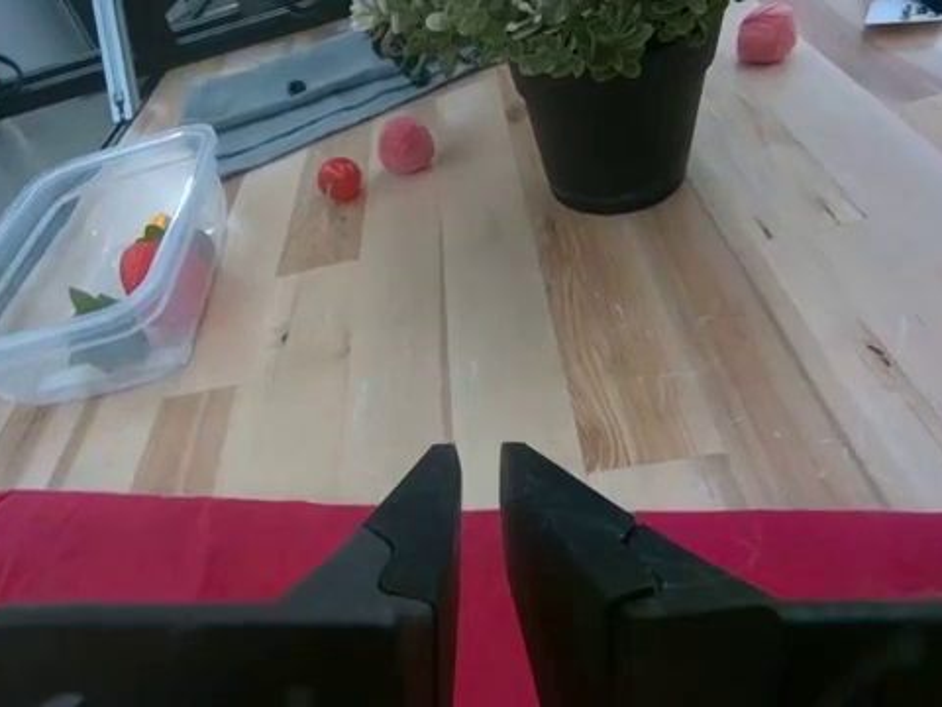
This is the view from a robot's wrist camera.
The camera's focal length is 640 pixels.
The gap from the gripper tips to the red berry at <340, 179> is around 28.4 cm.
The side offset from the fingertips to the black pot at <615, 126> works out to 6.9 cm right.
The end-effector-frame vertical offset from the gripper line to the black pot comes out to 5.3 cm up.
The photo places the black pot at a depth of 25.8 cm.
